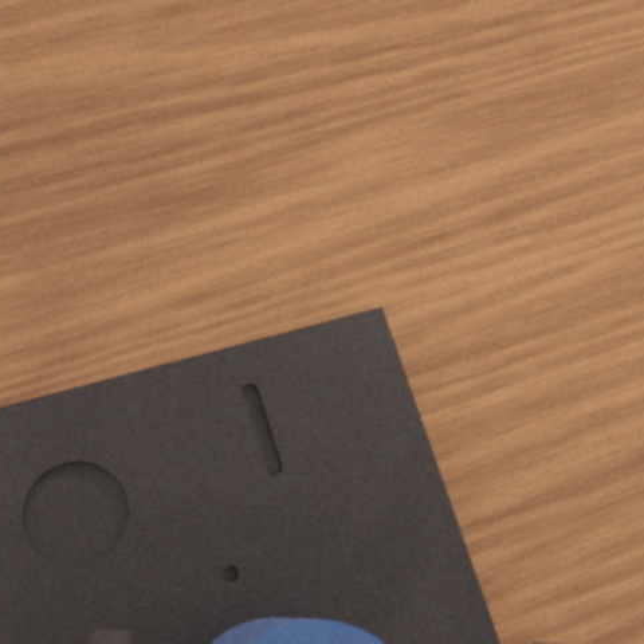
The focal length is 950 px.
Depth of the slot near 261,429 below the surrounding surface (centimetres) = 0.4
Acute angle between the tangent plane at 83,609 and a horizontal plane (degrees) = 0
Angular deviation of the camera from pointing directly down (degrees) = 21
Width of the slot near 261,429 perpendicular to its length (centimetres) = 0.5
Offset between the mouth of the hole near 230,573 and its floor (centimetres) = 0.5
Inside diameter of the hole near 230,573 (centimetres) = 0.4
